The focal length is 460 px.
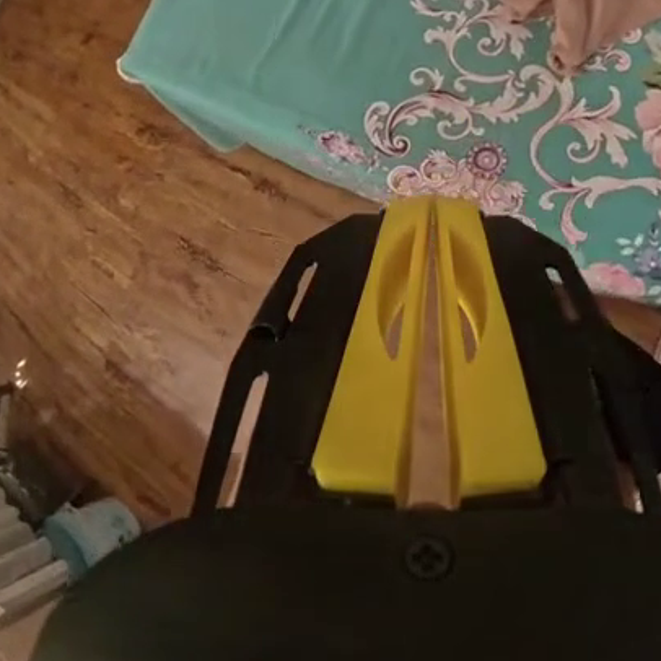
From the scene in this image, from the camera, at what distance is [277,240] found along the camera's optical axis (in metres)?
1.57

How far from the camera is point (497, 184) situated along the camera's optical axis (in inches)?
25.61

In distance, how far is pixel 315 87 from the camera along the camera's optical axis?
0.75 m

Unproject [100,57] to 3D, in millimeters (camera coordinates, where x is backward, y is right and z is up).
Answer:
(-1784, -1146, 1155)

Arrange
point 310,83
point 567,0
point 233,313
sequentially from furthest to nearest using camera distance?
1. point 233,313
2. point 310,83
3. point 567,0

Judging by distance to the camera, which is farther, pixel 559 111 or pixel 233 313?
pixel 233 313

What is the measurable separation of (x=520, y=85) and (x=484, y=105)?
7.0 cm

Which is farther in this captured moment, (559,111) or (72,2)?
(72,2)

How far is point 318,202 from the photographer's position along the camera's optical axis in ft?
4.94

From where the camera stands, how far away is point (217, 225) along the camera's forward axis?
1.65 m

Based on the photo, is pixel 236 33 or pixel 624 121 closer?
pixel 624 121

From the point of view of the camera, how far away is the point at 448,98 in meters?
0.67

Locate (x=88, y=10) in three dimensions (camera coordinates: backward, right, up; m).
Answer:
(-1.802, -1.320, 1.454)

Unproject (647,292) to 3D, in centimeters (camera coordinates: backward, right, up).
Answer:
(-58.6, 47.3, 3.6)

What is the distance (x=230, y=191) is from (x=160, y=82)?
748mm

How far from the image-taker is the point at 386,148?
71.5cm

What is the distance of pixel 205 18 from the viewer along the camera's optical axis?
2.664ft

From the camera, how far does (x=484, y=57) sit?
2.088ft

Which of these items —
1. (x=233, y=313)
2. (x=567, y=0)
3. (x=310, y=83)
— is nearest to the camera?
(x=567, y=0)

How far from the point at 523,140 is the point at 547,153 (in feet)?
0.15

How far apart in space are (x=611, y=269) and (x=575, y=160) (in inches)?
7.13

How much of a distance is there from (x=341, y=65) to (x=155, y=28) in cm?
47.9

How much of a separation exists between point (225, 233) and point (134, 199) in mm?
481
